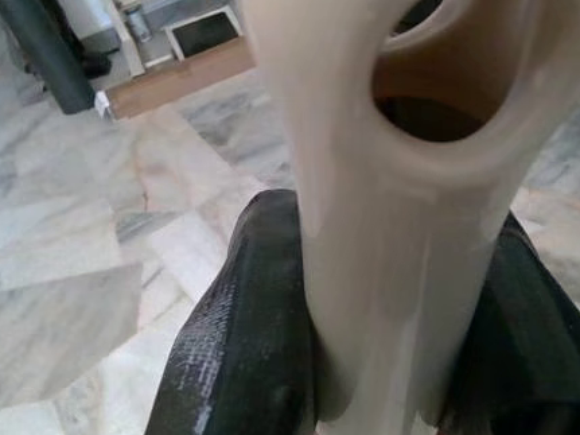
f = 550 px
The estimated depth of point column 482, row 322 from the camera is 3in.
Measured from the camera, point column 377, row 404 is 3in away.
The distance between the lens and point column 11, row 307 is 49in.
